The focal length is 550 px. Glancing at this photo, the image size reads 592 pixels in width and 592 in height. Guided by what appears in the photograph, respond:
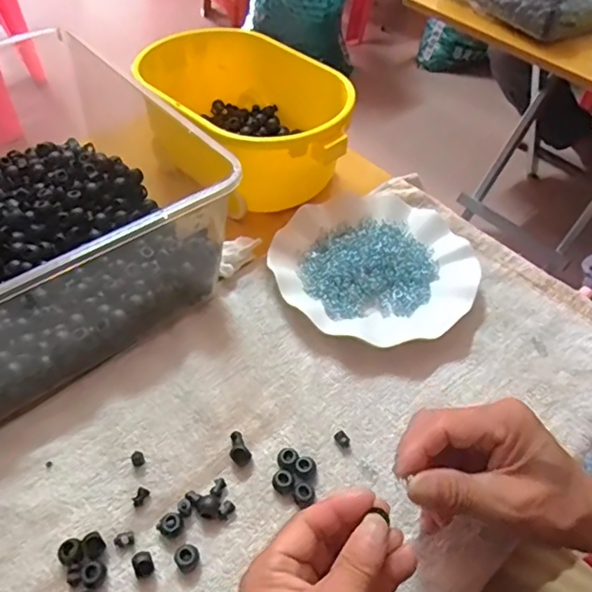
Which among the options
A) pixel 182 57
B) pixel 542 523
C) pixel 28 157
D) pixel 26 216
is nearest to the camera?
pixel 542 523

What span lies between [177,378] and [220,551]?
0.137m

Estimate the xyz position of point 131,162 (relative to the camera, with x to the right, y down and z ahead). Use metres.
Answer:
(-0.188, -0.152, 0.625)

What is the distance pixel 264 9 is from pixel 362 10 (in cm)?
45.4

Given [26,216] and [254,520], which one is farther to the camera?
[26,216]

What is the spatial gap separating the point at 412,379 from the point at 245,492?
0.162m

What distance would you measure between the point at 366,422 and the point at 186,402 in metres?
0.140

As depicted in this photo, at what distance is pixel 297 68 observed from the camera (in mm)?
600

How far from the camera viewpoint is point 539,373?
0.458m

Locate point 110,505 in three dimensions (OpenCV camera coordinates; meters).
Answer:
(-0.127, 0.143, 0.373)

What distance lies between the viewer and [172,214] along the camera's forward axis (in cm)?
36.1

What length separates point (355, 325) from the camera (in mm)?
469

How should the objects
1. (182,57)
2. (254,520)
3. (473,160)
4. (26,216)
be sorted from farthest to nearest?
(473,160)
(182,57)
(26,216)
(254,520)

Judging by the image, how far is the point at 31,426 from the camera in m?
0.409

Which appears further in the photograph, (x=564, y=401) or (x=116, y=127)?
(x=116, y=127)

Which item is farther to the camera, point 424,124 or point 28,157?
point 424,124

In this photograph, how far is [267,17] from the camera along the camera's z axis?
1604 millimetres

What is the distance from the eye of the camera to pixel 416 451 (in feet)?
1.061

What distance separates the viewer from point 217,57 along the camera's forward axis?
0.634m

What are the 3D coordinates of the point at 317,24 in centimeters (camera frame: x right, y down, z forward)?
(6.0, -75.7, 152.7)

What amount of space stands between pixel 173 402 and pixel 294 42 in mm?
1434

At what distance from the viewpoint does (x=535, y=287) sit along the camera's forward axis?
0.516 metres

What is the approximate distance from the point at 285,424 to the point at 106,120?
0.395 meters
